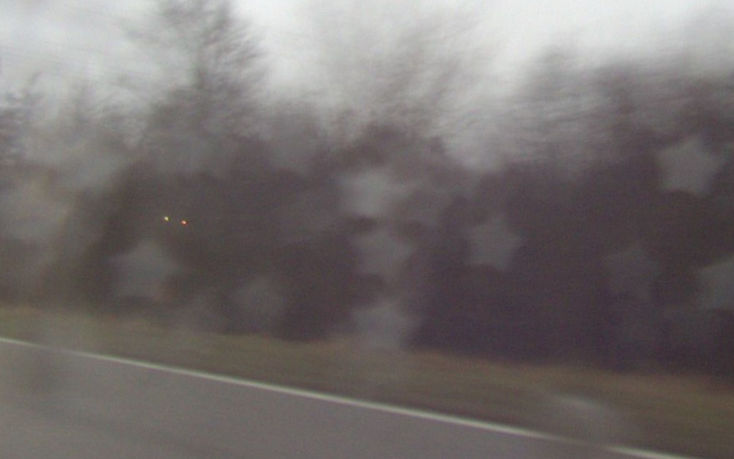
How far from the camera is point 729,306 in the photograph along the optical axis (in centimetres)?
992

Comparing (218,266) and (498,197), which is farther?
(218,266)

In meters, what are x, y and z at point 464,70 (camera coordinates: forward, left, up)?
(15.38, -1.79, 2.81)

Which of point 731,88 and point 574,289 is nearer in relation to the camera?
point 731,88

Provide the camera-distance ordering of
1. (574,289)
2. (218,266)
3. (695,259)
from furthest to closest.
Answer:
1. (218,266)
2. (574,289)
3. (695,259)

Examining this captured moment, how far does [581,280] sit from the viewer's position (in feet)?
36.1

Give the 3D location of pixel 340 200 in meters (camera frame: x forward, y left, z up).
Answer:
(15.43, 0.45, 0.51)

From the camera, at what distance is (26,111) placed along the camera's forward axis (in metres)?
23.3

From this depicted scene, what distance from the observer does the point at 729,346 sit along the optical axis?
31.4 feet

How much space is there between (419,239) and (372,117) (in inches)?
201

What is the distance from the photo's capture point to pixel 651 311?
12.1 metres

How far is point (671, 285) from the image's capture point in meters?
10.4

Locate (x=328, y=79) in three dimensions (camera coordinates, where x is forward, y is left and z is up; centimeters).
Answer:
(1662, 72, 282)

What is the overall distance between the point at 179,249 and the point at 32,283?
577cm

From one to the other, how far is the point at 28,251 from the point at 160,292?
23.8ft

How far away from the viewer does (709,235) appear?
10311mm

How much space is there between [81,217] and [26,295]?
283 cm

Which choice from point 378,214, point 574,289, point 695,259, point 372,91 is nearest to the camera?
point 695,259

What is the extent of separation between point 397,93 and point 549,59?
111 inches

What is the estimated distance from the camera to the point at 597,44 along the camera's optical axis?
1237 centimetres

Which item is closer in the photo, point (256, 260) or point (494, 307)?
point (494, 307)

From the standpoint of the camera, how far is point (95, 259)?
20.8m

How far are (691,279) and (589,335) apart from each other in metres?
2.03
